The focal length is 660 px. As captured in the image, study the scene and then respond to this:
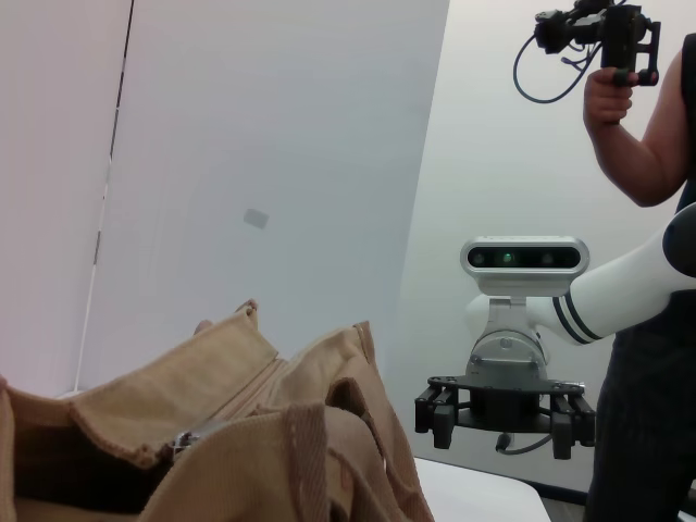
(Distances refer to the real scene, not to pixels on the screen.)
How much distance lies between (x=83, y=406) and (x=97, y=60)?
2.186 ft

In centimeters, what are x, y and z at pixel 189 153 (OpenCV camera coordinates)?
(-19.1, -13.9, 83.9)

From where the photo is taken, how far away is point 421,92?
820 millimetres

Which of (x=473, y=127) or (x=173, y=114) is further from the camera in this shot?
(x=473, y=127)

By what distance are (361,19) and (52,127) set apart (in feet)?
1.248

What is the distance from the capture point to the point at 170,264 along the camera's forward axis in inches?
33.58

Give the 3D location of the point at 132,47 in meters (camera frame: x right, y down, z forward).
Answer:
(-0.259, -0.270, 0.830)

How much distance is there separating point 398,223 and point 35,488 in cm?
66.0

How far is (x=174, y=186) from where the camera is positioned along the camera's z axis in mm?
844

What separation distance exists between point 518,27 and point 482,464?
4.025 ft

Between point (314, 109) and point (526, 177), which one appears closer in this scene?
point (314, 109)

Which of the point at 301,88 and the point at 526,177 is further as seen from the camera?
the point at 526,177

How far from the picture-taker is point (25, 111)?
65.3 centimetres

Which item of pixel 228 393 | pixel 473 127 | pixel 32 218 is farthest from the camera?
pixel 473 127

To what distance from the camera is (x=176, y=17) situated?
0.826 meters

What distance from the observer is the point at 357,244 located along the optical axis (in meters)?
0.835

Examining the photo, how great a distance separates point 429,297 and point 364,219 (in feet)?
3.059

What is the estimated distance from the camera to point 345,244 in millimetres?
836

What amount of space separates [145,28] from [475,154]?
104.9 cm

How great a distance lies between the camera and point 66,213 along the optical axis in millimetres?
773

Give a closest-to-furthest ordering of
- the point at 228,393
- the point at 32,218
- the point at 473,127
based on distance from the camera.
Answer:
the point at 228,393
the point at 32,218
the point at 473,127

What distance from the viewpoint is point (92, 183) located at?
32.32 inches

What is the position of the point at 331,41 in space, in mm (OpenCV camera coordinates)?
(-12, -274, 819)
